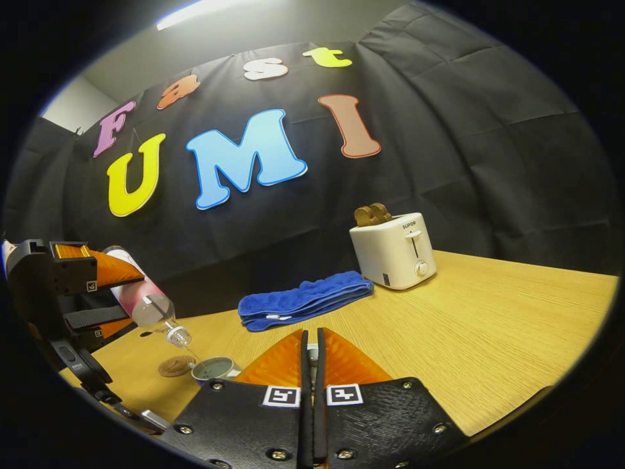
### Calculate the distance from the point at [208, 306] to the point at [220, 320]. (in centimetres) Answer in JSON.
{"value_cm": 10.7}

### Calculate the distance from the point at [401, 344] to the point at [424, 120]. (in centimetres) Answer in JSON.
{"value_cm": 80.9}

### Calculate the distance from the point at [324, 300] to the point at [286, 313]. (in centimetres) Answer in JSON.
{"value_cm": 9.1}

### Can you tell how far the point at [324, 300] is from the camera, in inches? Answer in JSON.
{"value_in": 17.2}

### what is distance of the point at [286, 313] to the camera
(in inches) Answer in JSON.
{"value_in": 16.9}

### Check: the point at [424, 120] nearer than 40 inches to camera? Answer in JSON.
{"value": true}

